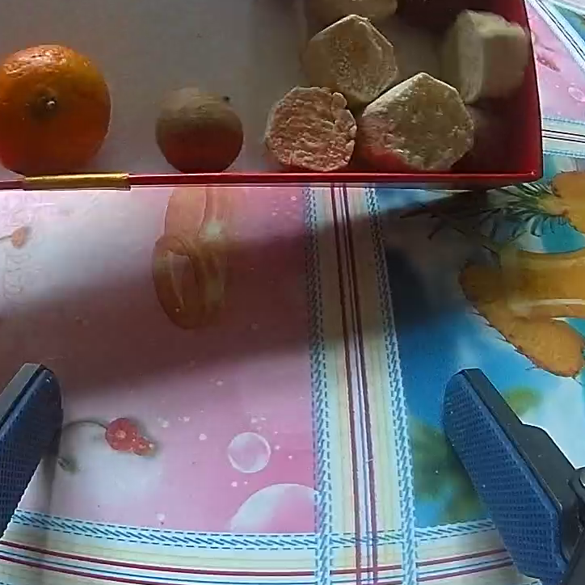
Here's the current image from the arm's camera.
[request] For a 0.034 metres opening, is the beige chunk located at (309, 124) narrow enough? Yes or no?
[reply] yes
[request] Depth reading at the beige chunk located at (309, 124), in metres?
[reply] approximately 0.12 metres
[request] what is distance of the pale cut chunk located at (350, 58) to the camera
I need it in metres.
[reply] approximately 0.12 metres
